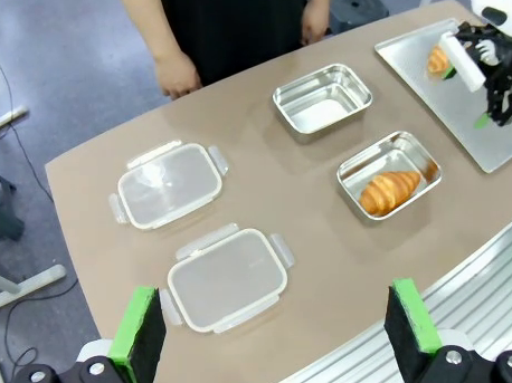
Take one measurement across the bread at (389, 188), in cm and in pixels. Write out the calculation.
Actual size ≈ 6.8 cm
Opposite edges: (379, 174), (400, 204)
Size in the image = √((400 - 379)² + (204 - 174)²) = 37 px
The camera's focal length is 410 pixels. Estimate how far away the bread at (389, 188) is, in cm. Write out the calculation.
Depth = focal length · actual size / size in the image = 410 · 6.8 / 37 = 75.4 cm
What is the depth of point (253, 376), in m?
0.600
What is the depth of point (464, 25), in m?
0.442
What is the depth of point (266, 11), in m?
0.832
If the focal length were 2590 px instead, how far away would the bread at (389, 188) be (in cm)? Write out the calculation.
Depth = focal length · actual size / size in the image = 2590 · 6.8 / 37 = 476.0 cm
